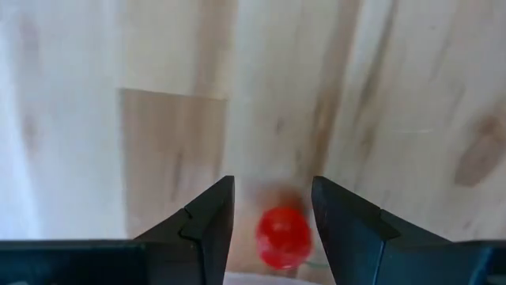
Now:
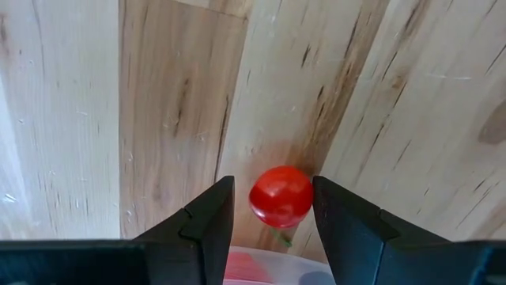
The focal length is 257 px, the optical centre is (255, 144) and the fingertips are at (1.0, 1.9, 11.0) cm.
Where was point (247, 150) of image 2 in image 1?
[241, 197]
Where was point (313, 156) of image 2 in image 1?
[305, 197]
